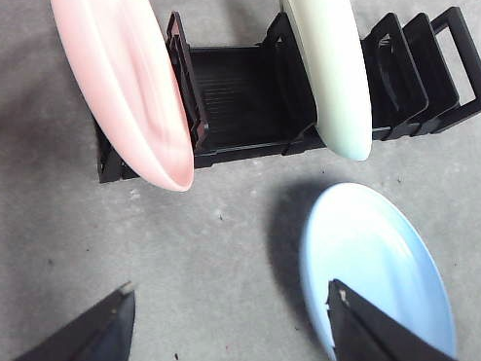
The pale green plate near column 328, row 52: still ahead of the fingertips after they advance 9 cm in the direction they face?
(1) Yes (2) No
1
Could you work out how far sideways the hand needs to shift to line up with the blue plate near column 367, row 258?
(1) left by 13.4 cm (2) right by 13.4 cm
2
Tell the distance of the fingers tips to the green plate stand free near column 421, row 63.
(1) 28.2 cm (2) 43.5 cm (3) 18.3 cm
2
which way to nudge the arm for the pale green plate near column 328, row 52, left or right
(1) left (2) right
2
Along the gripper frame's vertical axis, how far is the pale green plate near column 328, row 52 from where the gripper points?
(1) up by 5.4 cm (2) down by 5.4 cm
1
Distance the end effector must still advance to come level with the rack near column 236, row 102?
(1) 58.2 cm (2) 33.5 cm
2
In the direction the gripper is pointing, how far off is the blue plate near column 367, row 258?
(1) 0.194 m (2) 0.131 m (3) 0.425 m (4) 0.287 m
4
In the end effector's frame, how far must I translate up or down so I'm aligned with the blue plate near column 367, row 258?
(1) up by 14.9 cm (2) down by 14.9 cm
2
